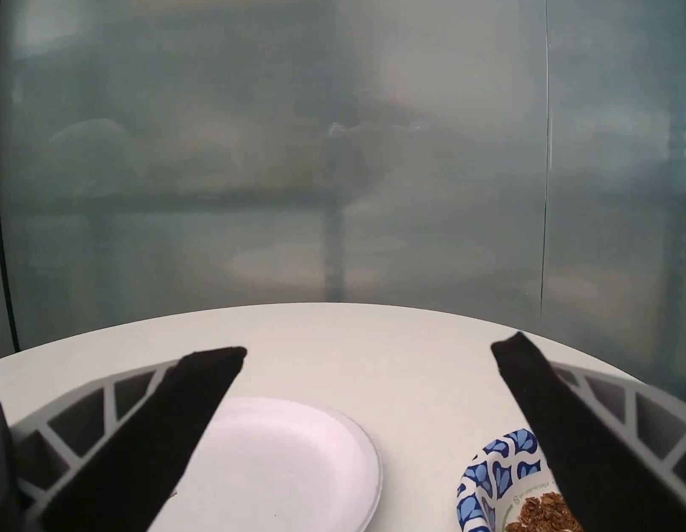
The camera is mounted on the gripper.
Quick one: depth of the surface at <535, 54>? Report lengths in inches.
28.5
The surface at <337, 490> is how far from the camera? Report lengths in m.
0.317
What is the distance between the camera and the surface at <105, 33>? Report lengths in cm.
86.5
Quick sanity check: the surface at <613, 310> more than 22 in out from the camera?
Yep
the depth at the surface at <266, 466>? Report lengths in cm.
35.1
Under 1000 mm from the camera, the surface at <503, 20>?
Yep
